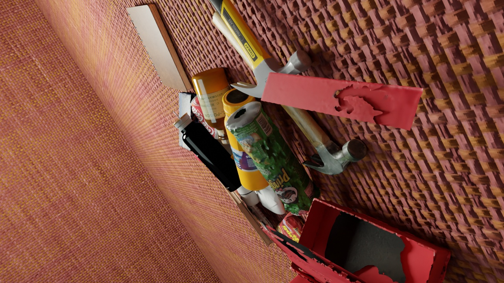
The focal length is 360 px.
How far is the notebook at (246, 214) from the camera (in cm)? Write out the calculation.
Edges: (231, 192), (270, 244)
Real size parallel to the image plane: about 18.5 cm
Apparent size = sqrt((270 - 231)^2 + (244 - 192)^2) = 65 px
Distance from the camera = focal length * real size / apparent size = 360 * 18.5 / 65 = 102.5 cm
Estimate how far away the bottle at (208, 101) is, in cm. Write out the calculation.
Edges: (203, 71), (227, 143)
Real size parallel to the image plane: about 15.8 cm
Apparent size = sqrt((227 - 203)^2 + (143 - 71)^2) = 76 px
Distance from the camera = focal length * real size / apparent size = 360 * 15.8 / 76 = 74.8 cm
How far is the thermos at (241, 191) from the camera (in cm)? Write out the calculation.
Edges: (217, 139), (254, 205)
Real size parallel to the image plane: about 19.4 cm
Apparent size = sqrt((254 - 217)^2 + (205 - 139)^2) = 76 px
Distance from the camera = focal length * real size / apparent size = 360 * 19.4 / 76 = 91.9 cm
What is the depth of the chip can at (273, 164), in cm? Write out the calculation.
Edges: (237, 109), (309, 209)
Real size parallel to the image plane: about 21.9 cm
Apparent size = sqrt((309 - 237)^2 + (209 - 109)^2) = 123 px
Distance from the camera = focal length * real size / apparent size = 360 * 21.9 / 123 = 64.1 cm
